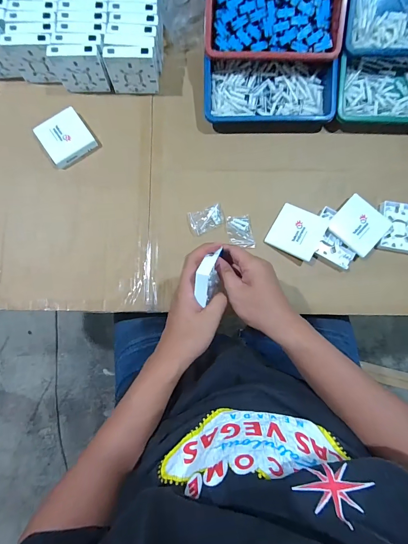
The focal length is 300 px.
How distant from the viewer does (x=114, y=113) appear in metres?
0.583

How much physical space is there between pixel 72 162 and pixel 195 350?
0.424 meters

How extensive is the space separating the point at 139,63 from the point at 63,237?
340 mm

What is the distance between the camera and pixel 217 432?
1.035 ft

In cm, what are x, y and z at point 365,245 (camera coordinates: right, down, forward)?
(27.9, -4.6, 52.5)

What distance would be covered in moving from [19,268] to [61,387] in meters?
0.854

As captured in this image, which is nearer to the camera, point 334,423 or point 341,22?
point 334,423

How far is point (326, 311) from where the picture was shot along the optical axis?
529 millimetres

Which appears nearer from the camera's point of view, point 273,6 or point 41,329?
point 273,6

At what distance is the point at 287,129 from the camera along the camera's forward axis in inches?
22.42

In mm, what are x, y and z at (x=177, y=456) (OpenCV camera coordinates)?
(-29, 196, 316)

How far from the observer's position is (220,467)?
26.7cm

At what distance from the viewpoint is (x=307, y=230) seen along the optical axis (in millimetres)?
525

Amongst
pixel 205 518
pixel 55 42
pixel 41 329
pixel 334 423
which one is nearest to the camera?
pixel 205 518

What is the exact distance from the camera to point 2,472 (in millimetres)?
1186

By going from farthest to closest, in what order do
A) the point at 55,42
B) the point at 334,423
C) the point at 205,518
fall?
the point at 55,42, the point at 334,423, the point at 205,518

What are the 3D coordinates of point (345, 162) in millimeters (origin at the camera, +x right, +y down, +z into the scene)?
(268, -208, 572)

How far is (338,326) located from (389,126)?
1.263ft

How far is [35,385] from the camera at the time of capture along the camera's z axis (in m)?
1.217

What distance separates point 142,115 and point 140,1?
174 mm

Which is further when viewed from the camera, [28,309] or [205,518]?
[28,309]

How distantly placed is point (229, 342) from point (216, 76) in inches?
19.03

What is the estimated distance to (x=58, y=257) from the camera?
1.829ft
